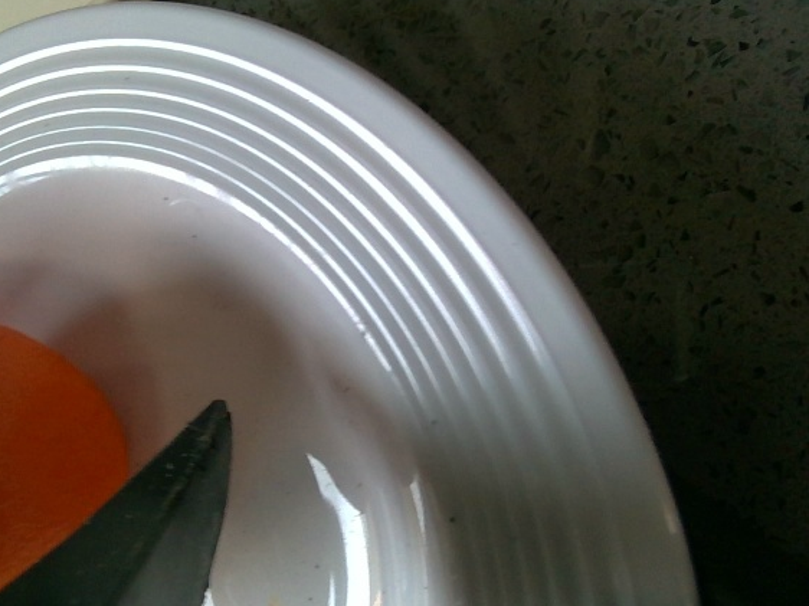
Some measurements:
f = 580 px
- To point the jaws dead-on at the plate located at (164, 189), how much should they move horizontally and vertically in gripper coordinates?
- Left: 4 cm, up: 3 cm.
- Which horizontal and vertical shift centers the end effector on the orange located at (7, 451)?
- Left: 6 cm, down: 0 cm.
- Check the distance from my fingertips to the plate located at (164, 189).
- Approximately 6 cm.
